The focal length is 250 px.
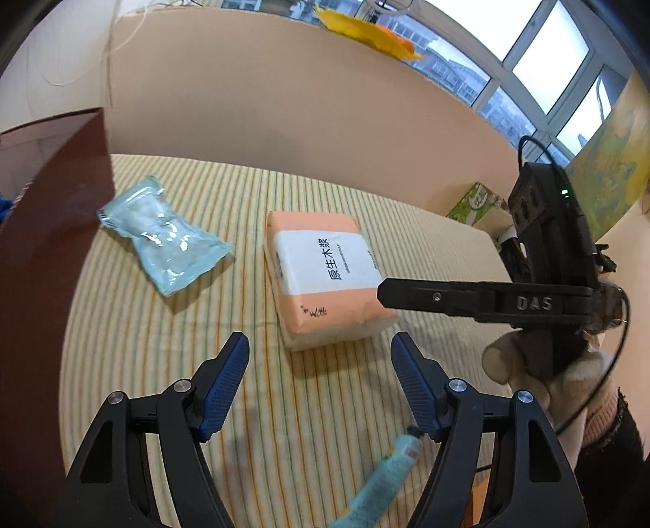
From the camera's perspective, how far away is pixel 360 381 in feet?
0.604

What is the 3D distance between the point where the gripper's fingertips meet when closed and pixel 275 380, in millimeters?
61

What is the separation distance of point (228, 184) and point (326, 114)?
0.373 metres

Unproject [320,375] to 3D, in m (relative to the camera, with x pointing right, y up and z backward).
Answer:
(0.000, -0.077, -0.176)

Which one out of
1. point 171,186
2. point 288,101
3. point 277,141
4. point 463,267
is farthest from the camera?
point 277,141

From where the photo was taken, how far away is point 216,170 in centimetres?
25.5

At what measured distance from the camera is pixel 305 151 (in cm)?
56.7

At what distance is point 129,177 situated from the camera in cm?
19.9

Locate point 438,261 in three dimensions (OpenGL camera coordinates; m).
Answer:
(0.160, 0.015, -0.315)

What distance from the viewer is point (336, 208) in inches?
11.33

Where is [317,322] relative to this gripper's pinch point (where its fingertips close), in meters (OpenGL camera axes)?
(-0.002, 0.003, -0.024)

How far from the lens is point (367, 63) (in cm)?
38.3

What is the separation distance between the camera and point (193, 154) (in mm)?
520

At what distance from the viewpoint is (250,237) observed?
222mm

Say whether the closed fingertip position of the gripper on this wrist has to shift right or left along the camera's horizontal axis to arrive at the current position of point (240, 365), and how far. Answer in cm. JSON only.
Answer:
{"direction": "left", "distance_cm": 3.5}

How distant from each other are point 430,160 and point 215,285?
0.667 meters

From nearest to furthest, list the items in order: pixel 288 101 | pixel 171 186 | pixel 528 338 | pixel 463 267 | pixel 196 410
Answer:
pixel 196 410 < pixel 528 338 < pixel 171 186 < pixel 463 267 < pixel 288 101

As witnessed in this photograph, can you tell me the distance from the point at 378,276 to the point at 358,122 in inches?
19.30

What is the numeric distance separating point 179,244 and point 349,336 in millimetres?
153

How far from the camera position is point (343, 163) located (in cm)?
60.8

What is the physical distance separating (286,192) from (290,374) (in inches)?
7.85

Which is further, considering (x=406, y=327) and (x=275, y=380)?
(x=406, y=327)

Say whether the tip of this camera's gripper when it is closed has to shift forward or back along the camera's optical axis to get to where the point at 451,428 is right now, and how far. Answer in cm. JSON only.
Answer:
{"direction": "back", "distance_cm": 7.6}

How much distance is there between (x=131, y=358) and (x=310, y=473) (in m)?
0.145

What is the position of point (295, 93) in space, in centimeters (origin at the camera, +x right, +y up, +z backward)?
(-5.6, 38.6, -43.7)

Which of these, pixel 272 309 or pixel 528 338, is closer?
pixel 528 338

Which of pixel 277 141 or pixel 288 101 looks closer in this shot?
pixel 288 101
